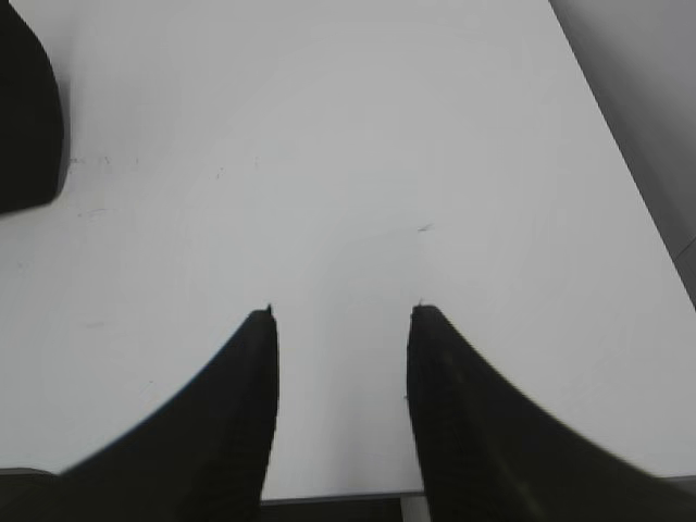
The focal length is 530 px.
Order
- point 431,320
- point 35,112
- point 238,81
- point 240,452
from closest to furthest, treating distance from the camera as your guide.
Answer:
point 240,452 → point 431,320 → point 35,112 → point 238,81

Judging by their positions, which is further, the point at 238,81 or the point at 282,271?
the point at 238,81

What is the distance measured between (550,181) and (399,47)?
0.690 ft

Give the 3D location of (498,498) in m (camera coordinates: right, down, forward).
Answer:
(0.017, 0.030, 0.063)

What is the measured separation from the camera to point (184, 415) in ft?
0.25

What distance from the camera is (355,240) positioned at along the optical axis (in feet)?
1.37

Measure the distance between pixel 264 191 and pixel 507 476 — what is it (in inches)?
15.62

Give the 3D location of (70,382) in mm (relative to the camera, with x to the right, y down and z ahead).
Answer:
(-186, 94, 357)

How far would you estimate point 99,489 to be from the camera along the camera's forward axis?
5.8 centimetres

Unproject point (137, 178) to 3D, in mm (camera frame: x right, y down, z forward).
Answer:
(-178, -52, 450)

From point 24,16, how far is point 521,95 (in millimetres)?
516

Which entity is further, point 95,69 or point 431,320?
point 95,69

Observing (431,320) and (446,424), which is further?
(431,320)

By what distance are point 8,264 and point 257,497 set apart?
38.9 centimetres

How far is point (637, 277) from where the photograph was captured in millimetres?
403

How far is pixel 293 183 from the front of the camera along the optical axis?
448mm

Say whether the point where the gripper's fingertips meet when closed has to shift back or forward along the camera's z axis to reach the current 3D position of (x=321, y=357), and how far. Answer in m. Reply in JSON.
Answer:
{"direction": "forward", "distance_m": 0.246}

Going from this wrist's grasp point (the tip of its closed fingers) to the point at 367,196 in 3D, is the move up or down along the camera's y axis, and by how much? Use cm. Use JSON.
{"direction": "up", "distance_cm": 6.3}

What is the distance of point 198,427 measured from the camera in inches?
2.90

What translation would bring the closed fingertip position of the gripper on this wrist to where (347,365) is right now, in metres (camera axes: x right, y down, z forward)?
(-0.001, 0.060, 0.243)

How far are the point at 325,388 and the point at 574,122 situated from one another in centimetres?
33.2

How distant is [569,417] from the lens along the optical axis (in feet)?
1.14

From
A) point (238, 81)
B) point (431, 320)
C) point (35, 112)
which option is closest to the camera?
point (431, 320)

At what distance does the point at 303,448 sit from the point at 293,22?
0.43m

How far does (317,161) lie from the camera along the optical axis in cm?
46.2

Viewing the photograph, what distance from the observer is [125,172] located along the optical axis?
453mm

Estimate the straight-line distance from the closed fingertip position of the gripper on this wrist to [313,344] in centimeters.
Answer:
25.6
